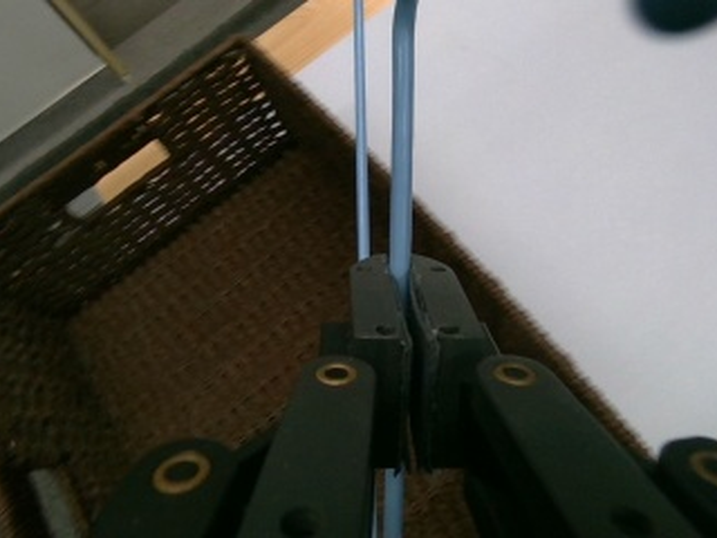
Based on this photo, what's the distance between the point at <628, 355> and the point at <45, 126>?
A. 2647 mm
B. 1480 mm
Answer: B
Distance of the point at <45, 126> from camera < 2000 mm?
A. No
B. Yes
Answer: B
Give me the depth of the point at <628, 355>.
A. 187 mm
B. 315 mm
Answer: B
what's the real distance the point at <713, 382> to the point at <673, 418>
A. 34 mm
B. 22 mm
C. 84 mm
D. 54 mm
Answer: A
Say the depth of the point at <673, 418>.
A. 297 mm
B. 533 mm
Answer: A
What is the Euclidean distance between the point at <191, 245> and the point at <395, 373>?
A. 357 mm
B. 533 mm
C. 1189 mm
D. 796 mm
Answer: A
Depth comparison between the point at <191, 245> and the point at <395, 373>: which is farther?
A. the point at <395, 373>
B. the point at <191, 245>
Answer: B
Estimate how far from the lens the point at <641, 52> is.
A. 395 mm
B. 755 mm
C. 206 mm
Answer: A
